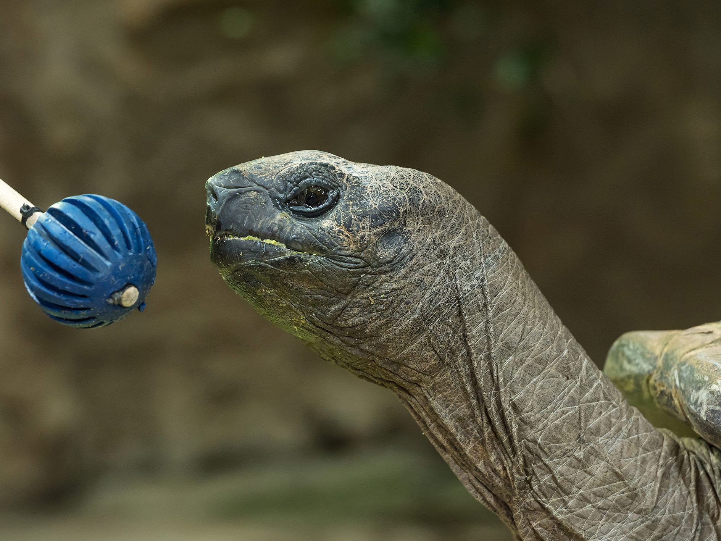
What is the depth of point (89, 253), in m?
2.65
